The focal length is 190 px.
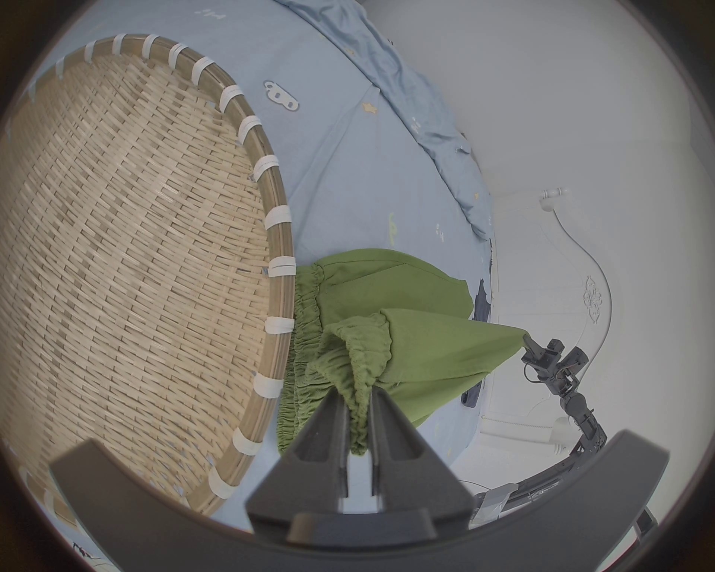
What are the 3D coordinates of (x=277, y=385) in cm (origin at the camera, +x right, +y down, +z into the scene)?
(-3.4, 4.3, 7.4)

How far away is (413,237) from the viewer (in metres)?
0.33

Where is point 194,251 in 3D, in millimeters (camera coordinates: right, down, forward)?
(-106, -23, 102)

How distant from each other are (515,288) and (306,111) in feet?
3.80

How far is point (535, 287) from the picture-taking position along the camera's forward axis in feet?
2.56

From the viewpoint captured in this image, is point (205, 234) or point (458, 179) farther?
point (458, 179)

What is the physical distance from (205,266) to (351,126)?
278 millimetres

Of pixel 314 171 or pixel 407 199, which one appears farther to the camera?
pixel 407 199

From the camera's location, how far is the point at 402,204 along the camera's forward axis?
31.5 cm

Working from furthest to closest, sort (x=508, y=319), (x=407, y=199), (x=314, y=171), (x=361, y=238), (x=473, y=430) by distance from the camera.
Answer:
(x=508, y=319) → (x=473, y=430) → (x=407, y=199) → (x=361, y=238) → (x=314, y=171)

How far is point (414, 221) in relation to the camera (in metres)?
0.34

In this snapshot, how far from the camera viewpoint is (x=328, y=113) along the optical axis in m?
0.21

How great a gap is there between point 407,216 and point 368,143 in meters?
0.14

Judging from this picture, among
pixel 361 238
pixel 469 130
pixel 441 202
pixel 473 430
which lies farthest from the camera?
pixel 469 130

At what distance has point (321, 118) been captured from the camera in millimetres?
199

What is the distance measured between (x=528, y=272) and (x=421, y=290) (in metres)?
0.98

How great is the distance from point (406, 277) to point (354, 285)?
0.341 feet

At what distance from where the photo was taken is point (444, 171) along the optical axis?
0.49 meters

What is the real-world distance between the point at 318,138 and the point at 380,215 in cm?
13.0

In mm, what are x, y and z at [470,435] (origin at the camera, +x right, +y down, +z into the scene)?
(496, 654, 637)

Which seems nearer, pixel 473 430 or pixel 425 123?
pixel 425 123

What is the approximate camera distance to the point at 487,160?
1248 mm

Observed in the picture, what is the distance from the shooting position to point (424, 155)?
1.404ft
